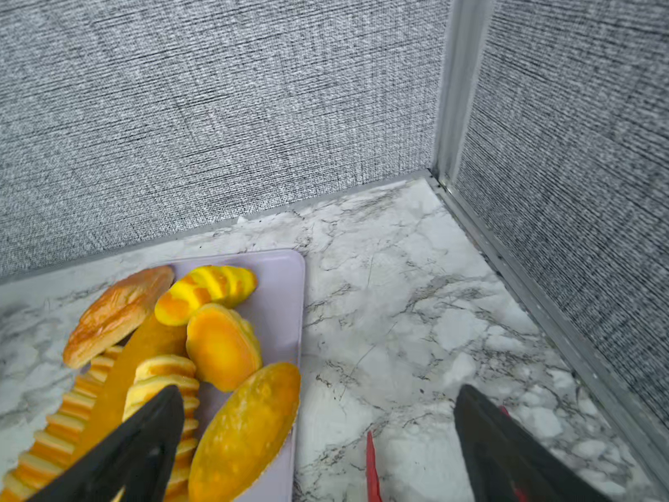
Along the camera's viewing axis, the point at (612, 485) is 225 mm out.
Measured from the camera, the point at (49, 277) is 449 mm away.
The camera is separated from the point at (39, 360) by 354 mm.
